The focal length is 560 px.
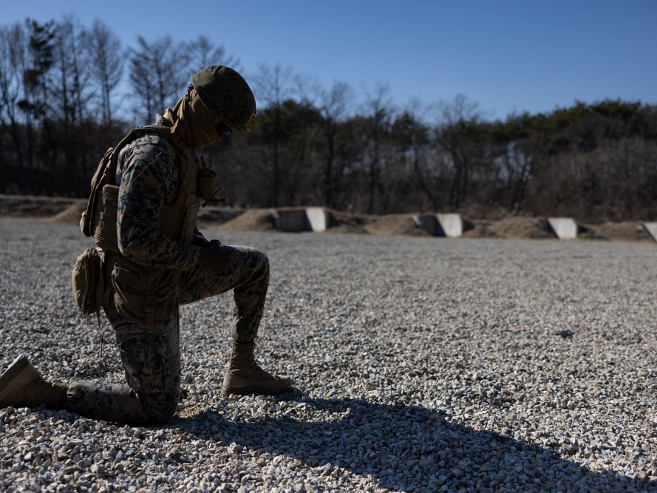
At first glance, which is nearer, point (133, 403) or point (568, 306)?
point (133, 403)

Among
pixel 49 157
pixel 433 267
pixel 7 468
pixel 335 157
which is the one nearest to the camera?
pixel 7 468

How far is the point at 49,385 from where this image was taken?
284 cm

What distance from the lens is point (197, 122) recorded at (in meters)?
2.77

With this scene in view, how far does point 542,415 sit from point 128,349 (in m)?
2.26

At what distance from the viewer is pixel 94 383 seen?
2878 mm

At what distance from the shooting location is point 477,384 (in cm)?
369

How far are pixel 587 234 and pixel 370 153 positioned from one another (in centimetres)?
1245

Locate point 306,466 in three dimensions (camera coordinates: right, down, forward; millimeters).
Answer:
(-99, 981, 2516)

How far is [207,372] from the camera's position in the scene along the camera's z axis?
3839mm

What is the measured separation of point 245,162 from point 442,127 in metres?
10.5

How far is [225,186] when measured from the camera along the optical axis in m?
29.5

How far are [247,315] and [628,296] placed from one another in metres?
6.29

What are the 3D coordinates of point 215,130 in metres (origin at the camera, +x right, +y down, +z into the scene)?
(-0.57, -0.59, 2.85)

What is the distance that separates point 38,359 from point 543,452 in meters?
3.37

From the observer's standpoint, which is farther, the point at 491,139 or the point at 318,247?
the point at 491,139

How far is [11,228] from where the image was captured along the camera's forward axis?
52.0ft

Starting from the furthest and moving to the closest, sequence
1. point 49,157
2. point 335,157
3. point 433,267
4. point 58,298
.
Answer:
point 49,157, point 335,157, point 433,267, point 58,298

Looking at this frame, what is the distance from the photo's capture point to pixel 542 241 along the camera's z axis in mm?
18892

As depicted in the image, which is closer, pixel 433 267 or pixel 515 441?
pixel 515 441

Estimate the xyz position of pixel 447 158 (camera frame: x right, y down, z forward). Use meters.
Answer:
(6.41, -4.75, 30.58)

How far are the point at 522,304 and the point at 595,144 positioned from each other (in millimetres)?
30264

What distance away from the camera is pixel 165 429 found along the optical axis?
9.00ft
